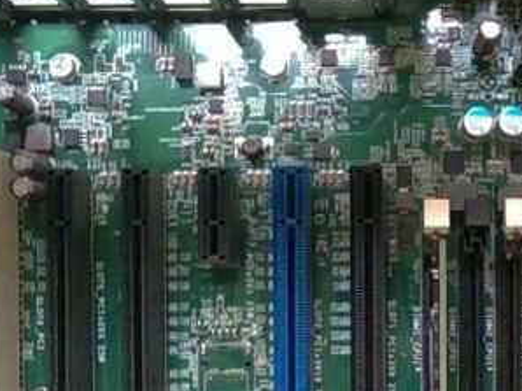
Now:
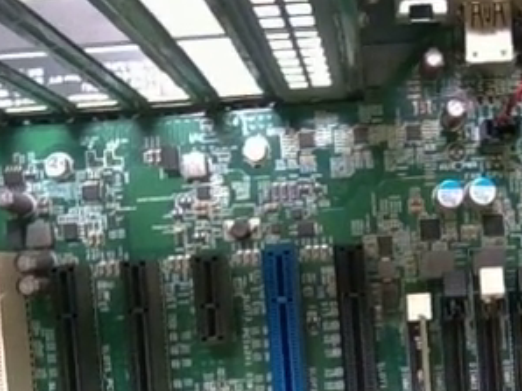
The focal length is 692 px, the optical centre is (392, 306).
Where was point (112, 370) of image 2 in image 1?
[105, 289]
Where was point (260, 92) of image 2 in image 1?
[284, 1]
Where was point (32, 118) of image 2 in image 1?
[41, 15]
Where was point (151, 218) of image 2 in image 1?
[159, 129]
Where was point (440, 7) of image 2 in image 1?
out of view
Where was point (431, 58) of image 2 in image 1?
out of view
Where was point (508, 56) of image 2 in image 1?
out of view
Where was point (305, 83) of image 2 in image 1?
out of view
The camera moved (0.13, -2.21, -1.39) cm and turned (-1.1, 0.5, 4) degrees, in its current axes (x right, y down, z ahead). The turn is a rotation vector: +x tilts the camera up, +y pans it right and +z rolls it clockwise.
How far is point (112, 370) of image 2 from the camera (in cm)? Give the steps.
Match in image 1: (105, 289)
Lens distortion: small
Without the rotation = (105, 289) rotated by (1.1, -0.5, -4) degrees = (97, 296)
Shift in y = 296 - 370 = -74 px
Pixels from centre = 296 - 306 = -10 px
Depth = (focal length * move down - pixels from centre * move ahead) / shift = (692 * (-2.21) - (-10) * (-1.39)) / (-74) = (-1529.32 - 13.9) / (-74) = -1543.22 / (-74) = 20.9 cm
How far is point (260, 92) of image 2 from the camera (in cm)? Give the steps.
Match in image 1: (284, 1)
Lens distortion: small
Without the rotation = (284, 1) rotated by (1.1, -0.5, -4) degrees = (255, -7)
Shift in y = -7 - 92 = -99 px
Pixels from centre = -7 - 306 = -313 px
Depth = (focal length * move down - pixels from centre * move ahead) / shift = (692 * (-2.21) - (-313) * (-1.39)) / (-99) = (-1529.32 - 435.07) / (-99) = -1964.39 / (-99) = 19.8 cm
